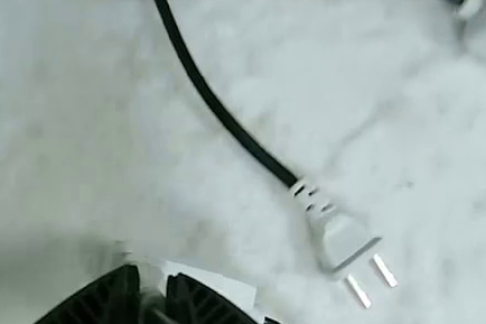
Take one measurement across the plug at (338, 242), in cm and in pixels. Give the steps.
Physical size ≈ 2.2 cm
Opposite edges: (319, 266), (357, 220)
Apparent size = √((357 − 319)² + (266 − 220)²) = 60 px
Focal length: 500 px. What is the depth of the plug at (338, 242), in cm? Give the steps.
Depth = focal length × physical size ÷ apparent size = 500 × 2.2 ÷ 60 = 18.3 cm
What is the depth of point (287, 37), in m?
0.193
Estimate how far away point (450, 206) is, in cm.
19.6
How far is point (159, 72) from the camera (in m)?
0.188
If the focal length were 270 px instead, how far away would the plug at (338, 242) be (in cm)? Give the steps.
Depth = focal length × physical size ÷ apparent size = 270 × 2.2 ÷ 60 = 9.9 cm
